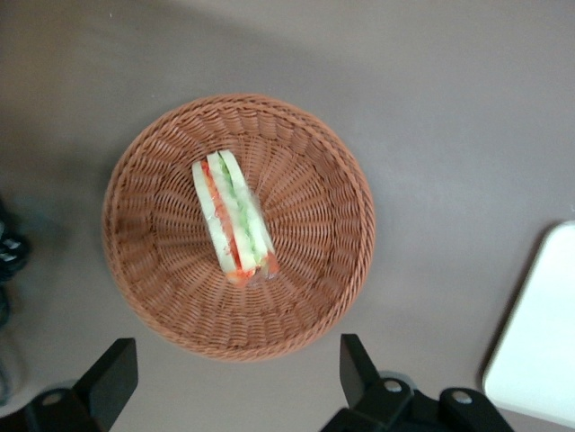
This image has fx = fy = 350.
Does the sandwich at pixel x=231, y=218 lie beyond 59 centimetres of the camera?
no
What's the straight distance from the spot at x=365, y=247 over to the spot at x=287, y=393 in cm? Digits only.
23.5
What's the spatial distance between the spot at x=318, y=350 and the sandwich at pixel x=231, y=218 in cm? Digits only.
23.2
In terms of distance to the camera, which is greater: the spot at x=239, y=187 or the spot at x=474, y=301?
spot at x=474, y=301
